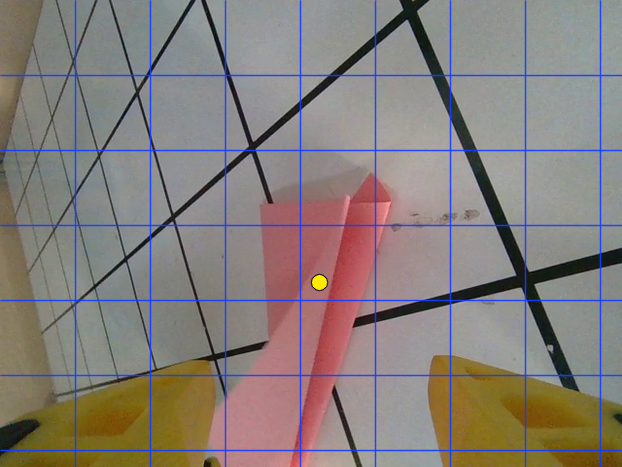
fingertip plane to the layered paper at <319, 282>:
8.1 cm
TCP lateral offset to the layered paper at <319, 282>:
right 0.2 cm
